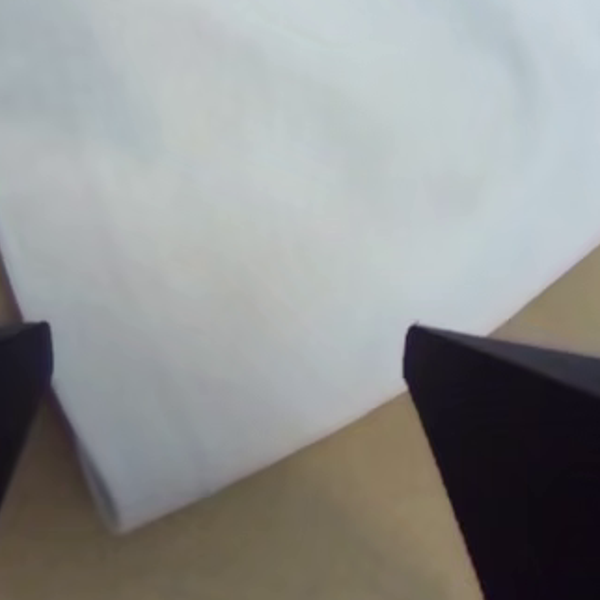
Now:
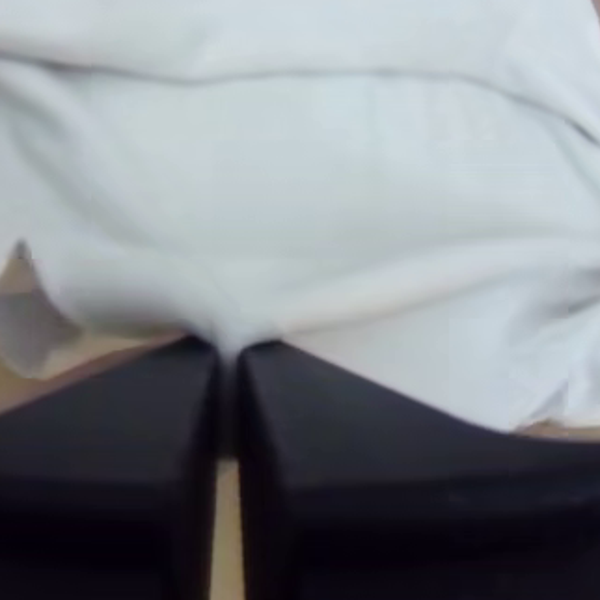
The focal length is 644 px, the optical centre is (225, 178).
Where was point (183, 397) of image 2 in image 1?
on the gripper
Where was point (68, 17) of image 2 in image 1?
out of view
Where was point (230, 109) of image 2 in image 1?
out of view
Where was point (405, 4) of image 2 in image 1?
out of view
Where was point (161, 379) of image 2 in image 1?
on the gripper
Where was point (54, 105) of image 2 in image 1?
out of view
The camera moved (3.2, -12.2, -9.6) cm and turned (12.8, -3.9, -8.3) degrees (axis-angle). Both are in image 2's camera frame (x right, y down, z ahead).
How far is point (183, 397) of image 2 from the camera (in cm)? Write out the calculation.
Same point in image 1: it moves with the camera, so can't triangulate
Depth by eye ≈ 7.4 cm
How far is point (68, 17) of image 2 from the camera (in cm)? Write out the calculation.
Same point in image 1: out of view, so can't triangulate
Depth by eye ≈ 25.5 cm
